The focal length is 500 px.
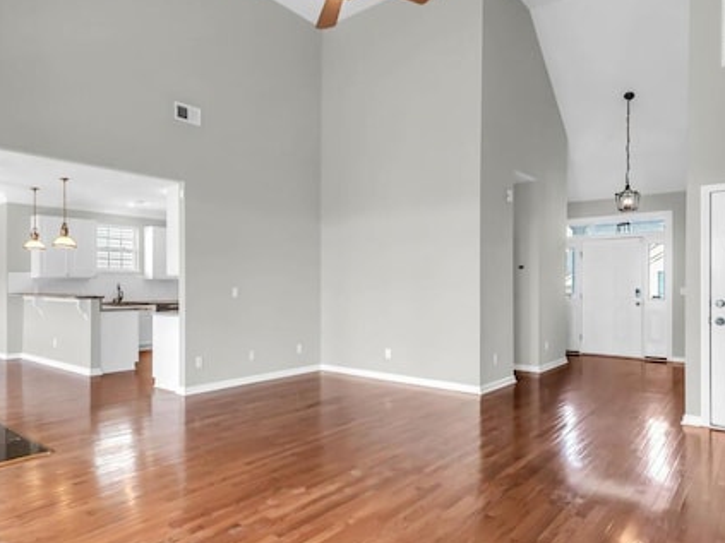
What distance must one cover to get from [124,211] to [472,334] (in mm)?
7166

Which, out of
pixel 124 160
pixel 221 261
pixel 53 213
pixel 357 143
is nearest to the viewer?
pixel 124 160

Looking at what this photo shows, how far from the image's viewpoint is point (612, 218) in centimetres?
944

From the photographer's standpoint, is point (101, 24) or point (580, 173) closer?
point (101, 24)

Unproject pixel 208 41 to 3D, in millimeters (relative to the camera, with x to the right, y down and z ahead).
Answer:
(-1843, -2713, 5758)

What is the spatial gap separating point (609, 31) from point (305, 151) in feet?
13.8

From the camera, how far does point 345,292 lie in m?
6.98

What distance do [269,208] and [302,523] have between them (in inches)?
181

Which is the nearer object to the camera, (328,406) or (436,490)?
(436,490)

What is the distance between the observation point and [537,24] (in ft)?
23.9

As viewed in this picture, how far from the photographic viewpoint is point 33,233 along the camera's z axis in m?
7.60

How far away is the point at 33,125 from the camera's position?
163 inches

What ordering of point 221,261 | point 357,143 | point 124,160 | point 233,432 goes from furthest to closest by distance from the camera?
point 357,143, point 221,261, point 124,160, point 233,432

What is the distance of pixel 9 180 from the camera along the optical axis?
21.7 ft

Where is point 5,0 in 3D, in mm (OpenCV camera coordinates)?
(-3069, -2335, 3969)

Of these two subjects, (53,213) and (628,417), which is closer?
(628,417)

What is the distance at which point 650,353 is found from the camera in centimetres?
890

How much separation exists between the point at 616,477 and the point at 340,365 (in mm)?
4013

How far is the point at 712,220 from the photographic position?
4762mm

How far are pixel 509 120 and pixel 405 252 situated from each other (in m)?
2.11

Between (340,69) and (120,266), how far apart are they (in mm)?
5953

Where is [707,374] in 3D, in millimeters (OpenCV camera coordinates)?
(2954, 905, 4751)

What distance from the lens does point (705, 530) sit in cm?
277
